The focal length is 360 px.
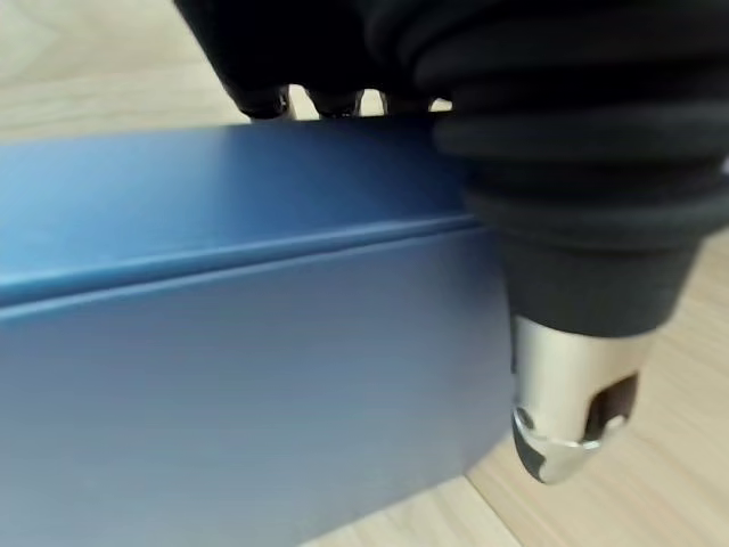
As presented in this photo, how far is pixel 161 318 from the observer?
0.066 meters

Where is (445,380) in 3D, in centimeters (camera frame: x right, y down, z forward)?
(2.5, 3.0, 12.2)

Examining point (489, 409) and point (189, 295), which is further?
point (489, 409)

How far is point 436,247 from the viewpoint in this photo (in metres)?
0.077

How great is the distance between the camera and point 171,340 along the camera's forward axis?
0.070 meters

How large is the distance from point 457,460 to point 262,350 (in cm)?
15.1

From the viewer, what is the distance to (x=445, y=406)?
5.38 inches

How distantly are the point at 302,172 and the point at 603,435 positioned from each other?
0.090 meters

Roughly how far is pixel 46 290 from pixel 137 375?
0.98 inches

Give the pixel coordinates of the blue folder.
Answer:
[229, 341]

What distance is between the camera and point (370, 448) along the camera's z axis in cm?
14.0

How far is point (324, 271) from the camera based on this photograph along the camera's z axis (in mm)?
69

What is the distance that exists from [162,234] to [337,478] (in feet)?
0.410

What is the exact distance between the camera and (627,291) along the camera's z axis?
6.1cm

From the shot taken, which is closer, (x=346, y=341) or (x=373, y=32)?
(x=373, y=32)

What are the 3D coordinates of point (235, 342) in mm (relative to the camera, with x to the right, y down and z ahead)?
(-29, 11, 76)

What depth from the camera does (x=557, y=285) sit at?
2.61 inches

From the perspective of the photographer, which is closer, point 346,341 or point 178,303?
point 178,303
